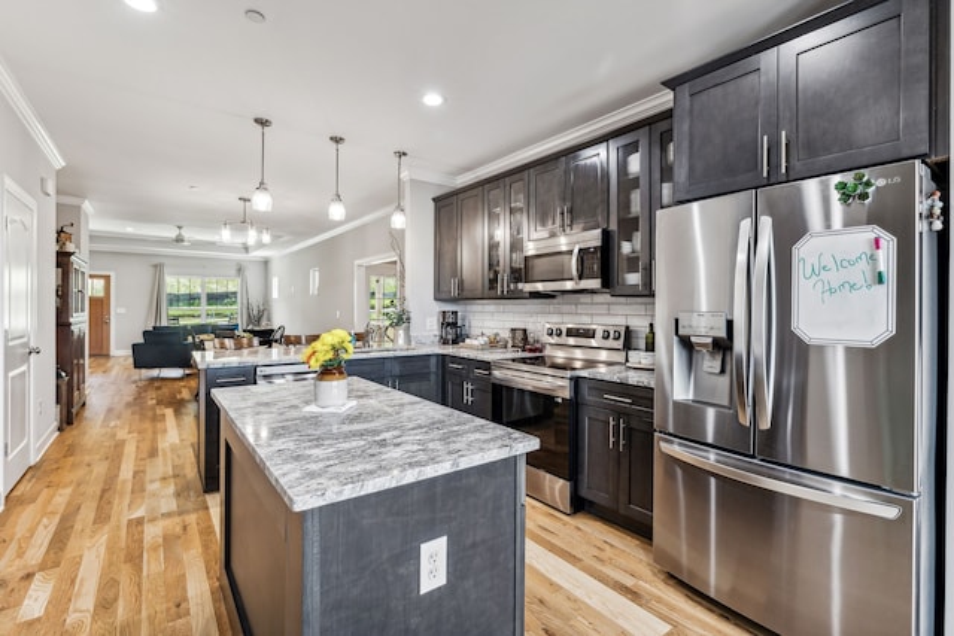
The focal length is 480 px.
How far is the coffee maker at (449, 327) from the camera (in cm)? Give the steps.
Endpoints: (451, 309), (451, 344)
Actual size ~ 35.4 cm
Size in pixels = 344 - 309 = 35 px
Depth = focal length * actual size / size in pixels = 480 * 35.4 / 35 = 485.5 cm
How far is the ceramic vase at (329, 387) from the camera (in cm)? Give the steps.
Endpoints: (333, 367), (333, 408)
Actual size ~ 14.9 cm
Size in pixels = 408 - 367 = 41 px
Depth = focal length * actual size / size in pixels = 480 * 14.9 / 41 = 174.4 cm
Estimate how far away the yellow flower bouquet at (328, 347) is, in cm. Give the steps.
Endpoints: (304, 351), (354, 351)
Actual size ~ 17.8 cm
Size in pixels = 354 - 304 = 50 px
Depth = focal length * actual size / size in pixels = 480 * 17.8 / 50 = 170.9 cm
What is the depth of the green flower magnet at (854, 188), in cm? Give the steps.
Endpoints: (834, 187), (875, 187)
Actual size ~ 13.7 cm
Size in pixels = 875 - 834 = 41 px
Depth = focal length * actual size / size in pixels = 480 * 13.7 / 41 = 160.4 cm
